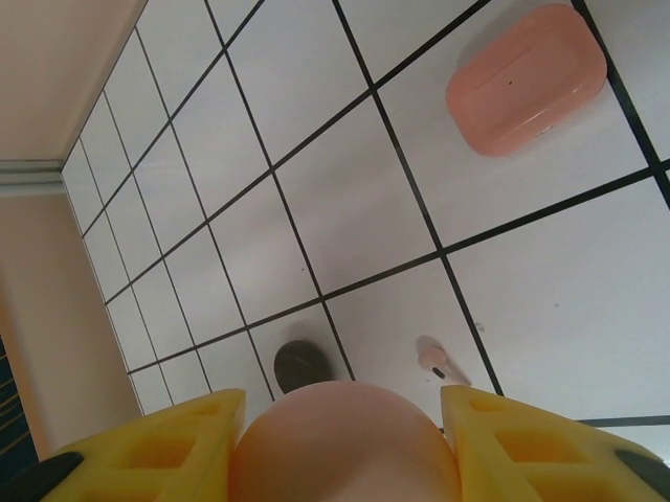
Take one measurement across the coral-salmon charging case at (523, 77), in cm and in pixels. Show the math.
True size ≈ 4.3 cm
Edge pixels: (497, 38), (554, 125)
Apparent size = √((554 − 497)² + (125 − 38)²) = 104 px
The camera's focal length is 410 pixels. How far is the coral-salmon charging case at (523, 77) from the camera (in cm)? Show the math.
Depth = focal length × true size ÷ apparent size = 410 × 4.3 ÷ 104 = 17.0 cm
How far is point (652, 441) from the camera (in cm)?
17.8
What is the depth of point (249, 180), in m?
0.319
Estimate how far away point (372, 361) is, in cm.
27.3
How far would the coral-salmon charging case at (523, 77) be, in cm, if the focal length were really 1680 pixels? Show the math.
Depth = focal length × true size ÷ apparent size = 1680 × 4.3 ÷ 104 = 69.5 cm
